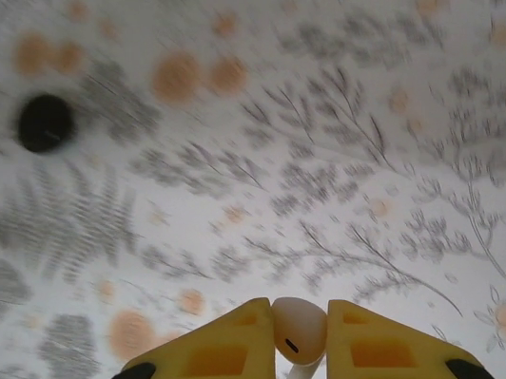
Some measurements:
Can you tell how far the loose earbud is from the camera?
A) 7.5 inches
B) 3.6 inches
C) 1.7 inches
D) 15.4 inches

B) 3.6 inches

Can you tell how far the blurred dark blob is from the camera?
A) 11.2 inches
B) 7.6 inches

A) 11.2 inches

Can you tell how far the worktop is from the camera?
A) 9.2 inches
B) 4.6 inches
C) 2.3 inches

A) 9.2 inches

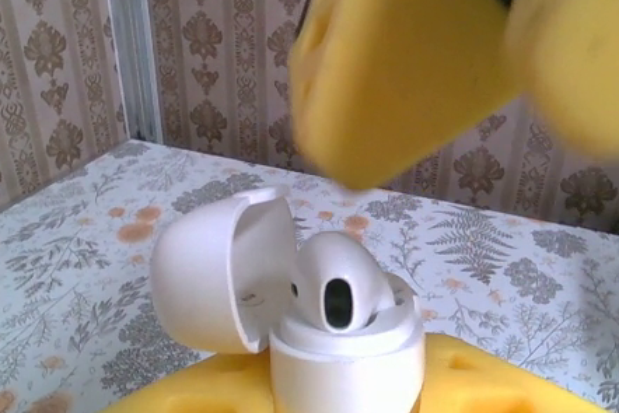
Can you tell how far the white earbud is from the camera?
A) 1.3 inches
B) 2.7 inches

B) 2.7 inches

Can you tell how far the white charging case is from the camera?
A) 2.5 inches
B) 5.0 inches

A) 2.5 inches

